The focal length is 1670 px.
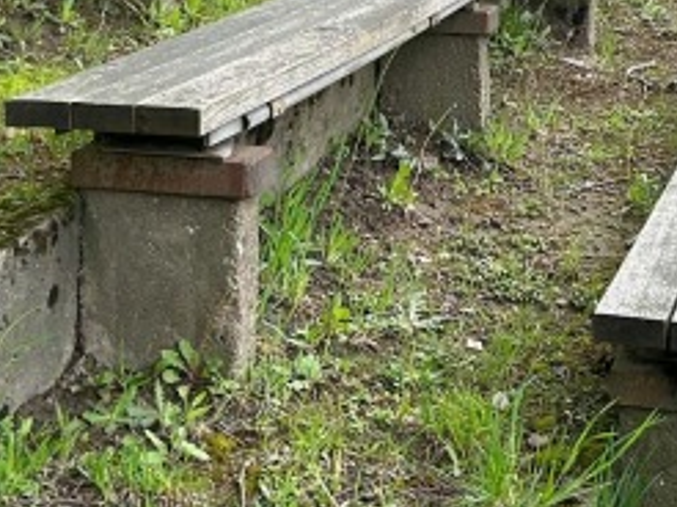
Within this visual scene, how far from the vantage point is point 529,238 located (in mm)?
4297

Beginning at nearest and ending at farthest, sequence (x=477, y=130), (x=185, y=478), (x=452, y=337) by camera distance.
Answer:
(x=185, y=478) → (x=452, y=337) → (x=477, y=130)

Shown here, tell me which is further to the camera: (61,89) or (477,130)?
(477,130)

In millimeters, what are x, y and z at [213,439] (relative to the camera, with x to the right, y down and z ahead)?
(-226, 334, 3043)

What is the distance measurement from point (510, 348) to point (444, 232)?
746 mm

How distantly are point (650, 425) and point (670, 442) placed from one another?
0.06m

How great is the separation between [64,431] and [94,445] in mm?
60

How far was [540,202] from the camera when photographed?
4596 millimetres

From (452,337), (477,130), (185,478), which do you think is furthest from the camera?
(477,130)

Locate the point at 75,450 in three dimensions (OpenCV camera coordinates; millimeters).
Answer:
(-466, 349, 2976)

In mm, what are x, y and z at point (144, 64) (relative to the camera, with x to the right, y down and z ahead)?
(-392, -381, 3358)

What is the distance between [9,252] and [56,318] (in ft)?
0.74

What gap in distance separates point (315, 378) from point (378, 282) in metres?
0.59

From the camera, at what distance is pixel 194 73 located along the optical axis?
3.23 m

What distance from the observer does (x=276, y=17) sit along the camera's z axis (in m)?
3.97

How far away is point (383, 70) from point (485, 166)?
1.31 feet

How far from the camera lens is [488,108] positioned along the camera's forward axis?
16.2ft

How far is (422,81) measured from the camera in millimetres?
4853

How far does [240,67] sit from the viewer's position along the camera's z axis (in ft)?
10.7

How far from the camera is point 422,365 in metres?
3.45

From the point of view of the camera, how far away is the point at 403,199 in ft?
14.2

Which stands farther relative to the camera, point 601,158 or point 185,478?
point 601,158

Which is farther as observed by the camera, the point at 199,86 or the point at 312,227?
the point at 312,227
